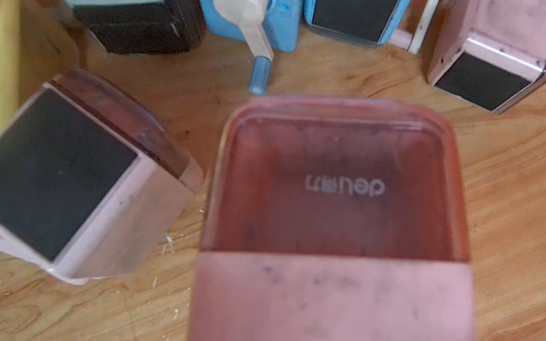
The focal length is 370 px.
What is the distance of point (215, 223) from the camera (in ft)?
0.230

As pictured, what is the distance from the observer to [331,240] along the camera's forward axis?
0.211ft

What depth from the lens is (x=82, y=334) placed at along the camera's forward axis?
8.20 inches

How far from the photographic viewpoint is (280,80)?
0.780 ft

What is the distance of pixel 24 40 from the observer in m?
0.184

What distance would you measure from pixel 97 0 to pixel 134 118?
3.00 inches

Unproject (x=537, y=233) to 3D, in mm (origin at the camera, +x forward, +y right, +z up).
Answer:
(214, 170, -38)

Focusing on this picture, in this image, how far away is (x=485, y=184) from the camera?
22.2 cm

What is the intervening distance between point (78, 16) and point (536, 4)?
0.801 ft

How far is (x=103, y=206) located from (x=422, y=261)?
0.121 metres

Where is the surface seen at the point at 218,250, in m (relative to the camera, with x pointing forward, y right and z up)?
(0.067, -0.009, -0.013)

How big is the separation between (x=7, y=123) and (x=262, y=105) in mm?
120

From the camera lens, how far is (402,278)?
61mm

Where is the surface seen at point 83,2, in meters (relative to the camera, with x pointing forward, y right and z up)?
(0.194, -0.089, 0.076)

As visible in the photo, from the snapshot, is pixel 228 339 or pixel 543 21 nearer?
pixel 228 339

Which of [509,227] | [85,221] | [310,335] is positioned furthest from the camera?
[509,227]

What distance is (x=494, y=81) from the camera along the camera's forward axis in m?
0.197

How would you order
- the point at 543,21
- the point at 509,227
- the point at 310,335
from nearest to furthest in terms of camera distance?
the point at 310,335
the point at 543,21
the point at 509,227

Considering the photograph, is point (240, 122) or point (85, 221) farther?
point (85, 221)

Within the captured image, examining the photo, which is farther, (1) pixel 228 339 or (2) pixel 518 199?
(2) pixel 518 199

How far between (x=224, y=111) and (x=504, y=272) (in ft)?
0.643

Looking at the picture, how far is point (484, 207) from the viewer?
0.219m
